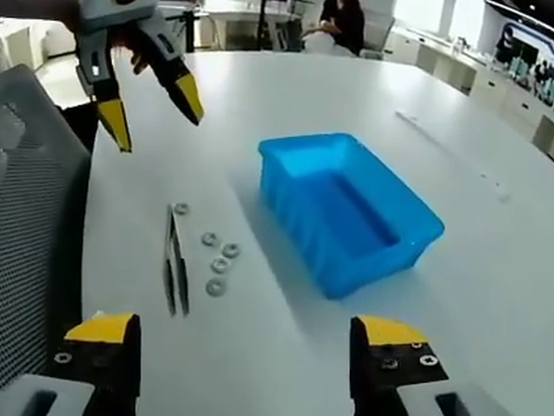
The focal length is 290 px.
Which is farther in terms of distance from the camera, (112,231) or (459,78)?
(459,78)

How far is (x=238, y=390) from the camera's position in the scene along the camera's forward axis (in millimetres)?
164

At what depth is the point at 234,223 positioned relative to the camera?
0.901 feet

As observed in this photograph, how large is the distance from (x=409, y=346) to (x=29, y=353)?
0.238 m

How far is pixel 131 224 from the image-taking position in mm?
251

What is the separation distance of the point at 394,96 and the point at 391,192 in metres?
0.499

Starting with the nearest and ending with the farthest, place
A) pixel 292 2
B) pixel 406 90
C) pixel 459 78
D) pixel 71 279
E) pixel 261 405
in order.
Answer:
pixel 261 405 < pixel 71 279 < pixel 406 90 < pixel 292 2 < pixel 459 78

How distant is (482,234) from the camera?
315 mm

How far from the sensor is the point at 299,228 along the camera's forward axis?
252 mm

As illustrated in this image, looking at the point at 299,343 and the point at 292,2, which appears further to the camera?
the point at 292,2

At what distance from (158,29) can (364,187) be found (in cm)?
27.4

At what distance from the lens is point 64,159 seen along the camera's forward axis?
0.278 m

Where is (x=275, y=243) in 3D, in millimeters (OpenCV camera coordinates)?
(-1, 33, 264)

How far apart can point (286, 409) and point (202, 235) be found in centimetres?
16.5

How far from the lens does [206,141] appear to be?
37.7 centimetres

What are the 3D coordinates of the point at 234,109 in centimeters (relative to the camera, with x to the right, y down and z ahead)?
(-6.9, -16.2, 46.0)

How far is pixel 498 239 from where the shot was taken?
311 millimetres

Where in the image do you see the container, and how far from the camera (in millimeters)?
(346, 209), 309 millimeters
